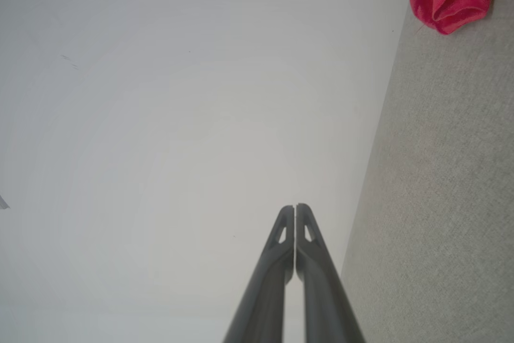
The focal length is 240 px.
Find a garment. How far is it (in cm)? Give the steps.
Pixel: (449, 13)
Opposite edges: (416, 17), (483, 17)
Span in the image = 483 - 416 = 67 px
Real span: about 4.9 cm
Distance from the camera = focal length * real span / span in the image = 240 * 4.9 / 67 = 17.6 cm
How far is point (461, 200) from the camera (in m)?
0.183
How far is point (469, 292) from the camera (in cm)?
17.1
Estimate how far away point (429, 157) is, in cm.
22.9
